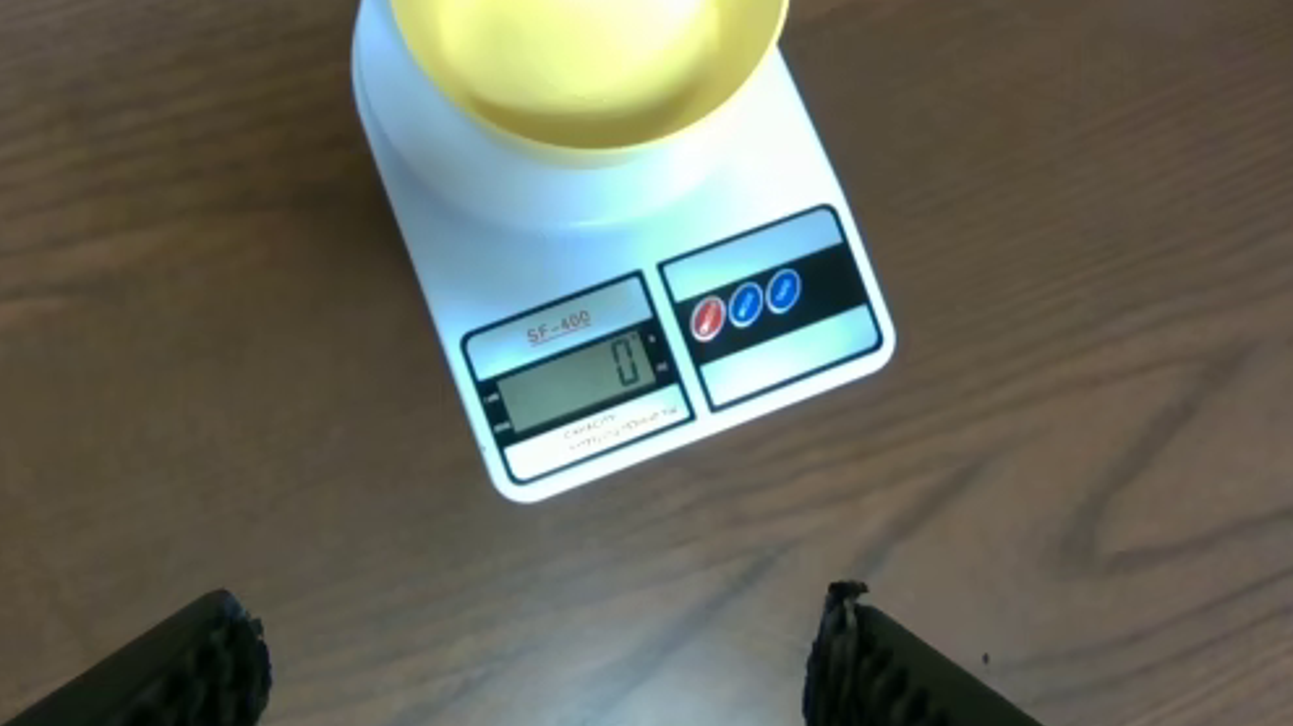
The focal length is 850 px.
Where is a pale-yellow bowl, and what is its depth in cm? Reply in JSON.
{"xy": [586, 1], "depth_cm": 28.6}
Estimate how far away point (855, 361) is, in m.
0.30
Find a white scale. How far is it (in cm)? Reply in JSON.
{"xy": [683, 340], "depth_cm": 29.5}
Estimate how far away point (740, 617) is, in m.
0.30
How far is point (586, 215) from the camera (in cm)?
27.9
